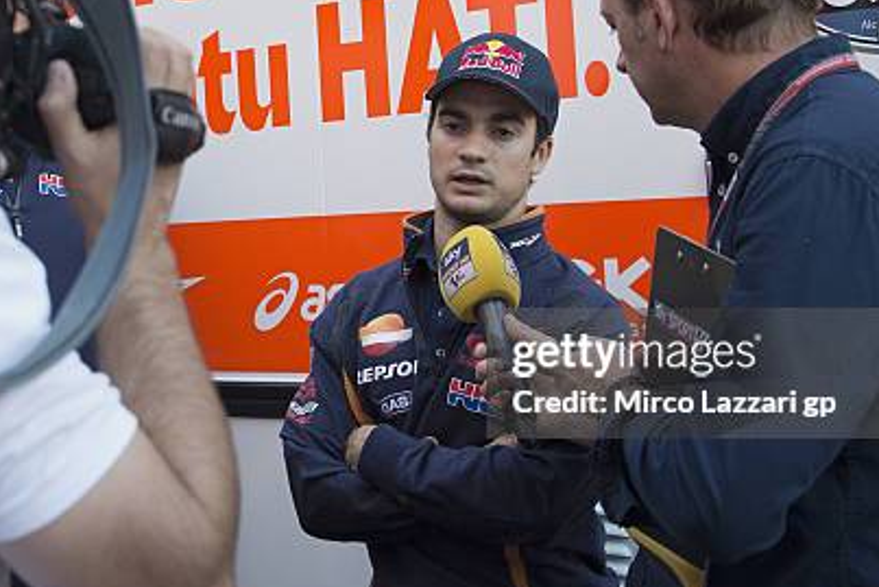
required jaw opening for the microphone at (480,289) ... 0.10 meters
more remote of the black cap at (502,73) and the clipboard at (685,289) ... the black cap
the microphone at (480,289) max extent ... 0.26 meters
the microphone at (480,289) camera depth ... 2.10 meters
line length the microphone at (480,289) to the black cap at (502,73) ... 0.39 meters
